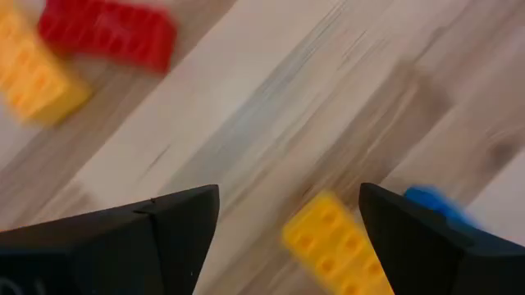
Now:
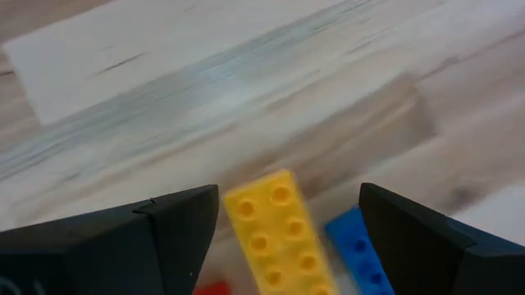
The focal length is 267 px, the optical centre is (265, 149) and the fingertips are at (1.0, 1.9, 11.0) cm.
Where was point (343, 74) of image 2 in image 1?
[344, 85]
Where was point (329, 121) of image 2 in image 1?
[348, 132]
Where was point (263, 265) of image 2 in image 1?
[339, 283]
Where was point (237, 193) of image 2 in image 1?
[292, 229]
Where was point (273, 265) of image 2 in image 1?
[346, 280]
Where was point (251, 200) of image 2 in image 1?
[306, 231]
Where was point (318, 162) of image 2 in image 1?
[351, 171]
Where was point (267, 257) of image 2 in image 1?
[337, 276]
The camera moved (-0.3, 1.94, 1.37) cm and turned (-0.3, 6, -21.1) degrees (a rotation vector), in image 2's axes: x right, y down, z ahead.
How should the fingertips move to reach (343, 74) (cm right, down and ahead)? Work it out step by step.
Same point in image 1: (344, 85)
Lens distortion: small
Corrected for the turn = (344, 85) rotated by (0.3, -6, 21.1) degrees = (332, 112)
Disparity in y = 112 - 74 = 38 px
Pixels from centre = 112 - 149 = -37 px
Depth = (focal length · move down - pixels from centre · move ahead) / disparity = (267 · 1.94 - (-37) · 1.37) / 38 = (517.98 - (-50.69)) / 38 = 568.67 / 38 = 15.0 cm
Right of the camera = (x - centre x) · depth / focal length = (343 - 265) · 15.0 / 267 = 4.4 cm
Down from the camera = (y - centre y) · depth / focal length = (74 - 149) · 15.0 / 267 = -4.2 cm
From the fingertips = (right, down, depth) - fingertips = (4.4, -4.2, 15.0) - (1.0, 1.9, 11.0) = (3.4, -6.1, 4.0) cm
Would the fingertips close on that exact spot? no
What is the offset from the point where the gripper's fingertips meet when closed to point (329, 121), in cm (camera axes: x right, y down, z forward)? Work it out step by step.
Same point in image 1: (348, 132)
Lens distortion: small
Corrected for the turn = (348, 132) rotated by (0.3, -6, 21.1) degrees = (320, 156)
Disparity in y = 156 - 121 = 35 px
Pixels from centre = 156 - 149 = 7 px
Depth = (focal length · move down - pixels from centre · move ahead) / disparity = (267 · 1.94 - 7 · 1.37) / 35 = (517.98 - 9.59) / 35 = 508.39 / 35 = 14.5 cm
Right of the camera = (x - centre x) · depth / focal length = (329 - 265) · 14.5 / 267 = 3.5 cm
Down from the camera = (y - centre y) · depth / focal length = (121 - 149) · 14.5 / 267 = -1.5 cm
From the fingertips = (right, down, depth) - fingertips = (3.5, -1.5, 14.5) - (1.0, 1.9, 11.0) = (2.5, -3.4, 3.5) cm
Would the fingertips close on that exact spot? no
